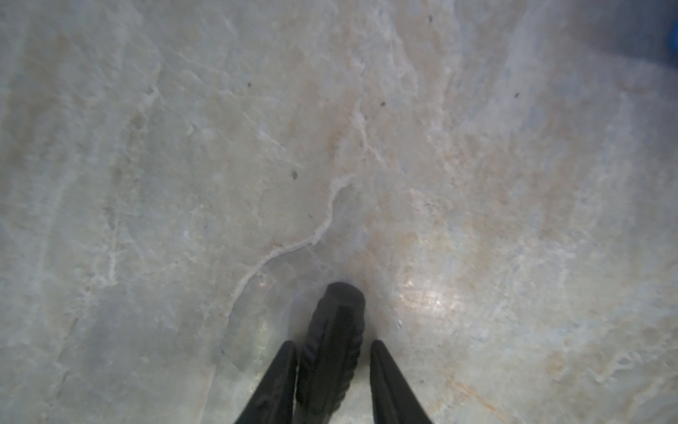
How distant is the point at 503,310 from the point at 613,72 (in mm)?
85

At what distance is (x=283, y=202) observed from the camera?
86 mm

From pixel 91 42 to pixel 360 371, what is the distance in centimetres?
14.6

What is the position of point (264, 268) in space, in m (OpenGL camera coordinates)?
(-0.027, -0.019, -0.091)

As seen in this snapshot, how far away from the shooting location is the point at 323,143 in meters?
0.082

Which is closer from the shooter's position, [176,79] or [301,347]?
[176,79]

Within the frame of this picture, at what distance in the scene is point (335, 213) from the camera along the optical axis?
0.087 metres

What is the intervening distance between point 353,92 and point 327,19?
21 mm

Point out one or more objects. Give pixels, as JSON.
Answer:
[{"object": "screwdriver", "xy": [335, 330]}]

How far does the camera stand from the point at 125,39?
7.5cm

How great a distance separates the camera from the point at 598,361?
0.100m

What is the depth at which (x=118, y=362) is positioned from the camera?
0.099 m

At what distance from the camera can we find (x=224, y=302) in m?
0.094

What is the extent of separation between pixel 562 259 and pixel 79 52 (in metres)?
0.181

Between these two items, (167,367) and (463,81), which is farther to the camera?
(167,367)

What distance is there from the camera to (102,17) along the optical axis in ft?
0.242

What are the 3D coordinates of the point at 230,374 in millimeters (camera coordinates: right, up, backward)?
(-45, -63, -101)
